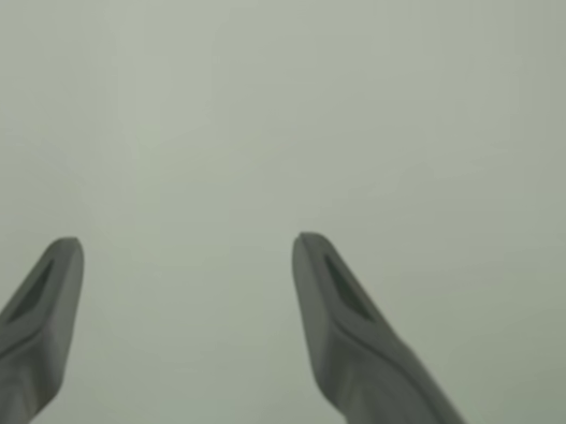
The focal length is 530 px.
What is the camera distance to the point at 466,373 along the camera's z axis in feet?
1.280

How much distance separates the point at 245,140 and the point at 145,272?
0.135 m

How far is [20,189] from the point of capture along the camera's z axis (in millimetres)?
409

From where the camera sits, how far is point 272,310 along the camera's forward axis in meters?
0.402

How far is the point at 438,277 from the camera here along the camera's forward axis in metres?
0.373

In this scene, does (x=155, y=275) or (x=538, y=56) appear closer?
(x=538, y=56)

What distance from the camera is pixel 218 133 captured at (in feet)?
1.205

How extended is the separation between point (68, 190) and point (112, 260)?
6.7 centimetres

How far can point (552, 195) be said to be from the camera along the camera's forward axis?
0.346 metres

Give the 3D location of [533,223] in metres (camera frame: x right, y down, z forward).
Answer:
(0.145, 0.008, 0.353)

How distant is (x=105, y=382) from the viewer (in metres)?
0.453

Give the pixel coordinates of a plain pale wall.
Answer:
(226, 63)

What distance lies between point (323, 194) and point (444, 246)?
81 millimetres

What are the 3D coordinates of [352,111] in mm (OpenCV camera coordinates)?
(41, -62, 349)

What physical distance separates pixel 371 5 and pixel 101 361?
34.7cm

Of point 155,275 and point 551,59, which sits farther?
point 155,275

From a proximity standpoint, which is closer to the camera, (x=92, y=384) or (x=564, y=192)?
(x=564, y=192)

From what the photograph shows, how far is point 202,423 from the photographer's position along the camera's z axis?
0.447 m
